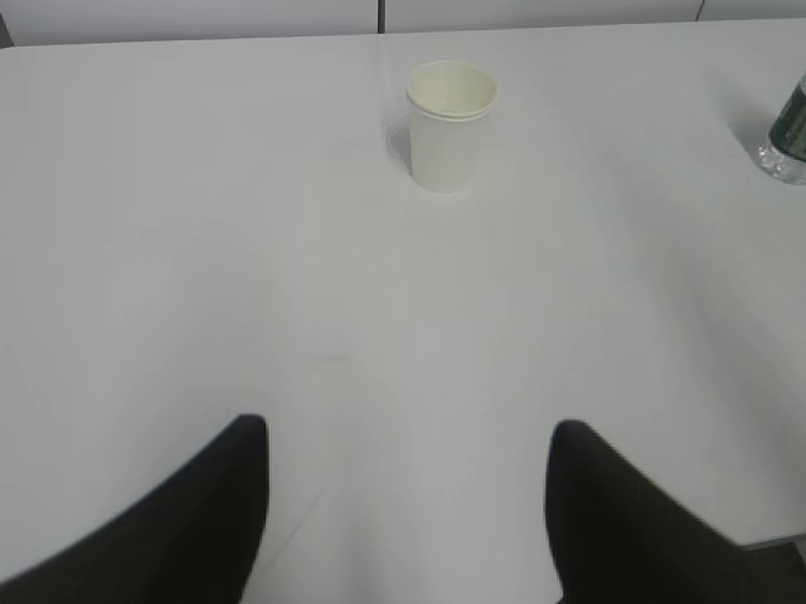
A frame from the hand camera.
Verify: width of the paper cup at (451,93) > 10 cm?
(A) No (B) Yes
(A)
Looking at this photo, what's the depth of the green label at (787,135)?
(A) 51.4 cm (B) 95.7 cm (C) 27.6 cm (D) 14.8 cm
(A)
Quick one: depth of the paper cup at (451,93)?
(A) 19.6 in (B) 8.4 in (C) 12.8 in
(A)
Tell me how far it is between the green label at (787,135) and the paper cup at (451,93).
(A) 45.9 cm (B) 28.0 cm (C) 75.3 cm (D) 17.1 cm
(B)
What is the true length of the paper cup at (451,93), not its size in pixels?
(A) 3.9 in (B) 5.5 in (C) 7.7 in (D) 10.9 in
(A)
